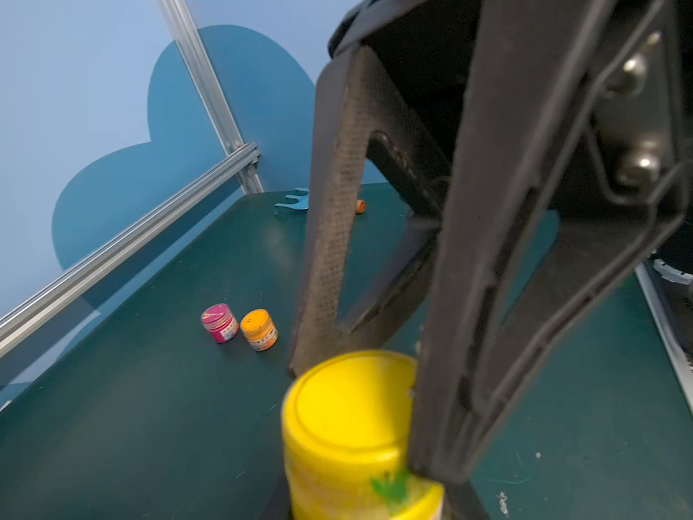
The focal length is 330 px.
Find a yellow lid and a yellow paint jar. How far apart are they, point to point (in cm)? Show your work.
Yellow lid: at (348, 405), depth ≈ 6.7 cm
Yellow paint jar: at (258, 328), depth ≈ 36.6 cm
Difference across the image ≈ 12.6 cm
Depth difference = 36.6 - 6.7 = 29.9 cm
Distance = √(difference across the image² + depth difference²) = √(12.6² + 29.9²) = 32.4 cm
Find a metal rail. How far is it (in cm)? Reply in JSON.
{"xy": [7, 338], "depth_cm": 39.2}
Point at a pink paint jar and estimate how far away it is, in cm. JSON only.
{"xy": [219, 320], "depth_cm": 39.3}
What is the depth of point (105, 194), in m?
0.523
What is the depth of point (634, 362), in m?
0.283
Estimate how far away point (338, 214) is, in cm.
8.0
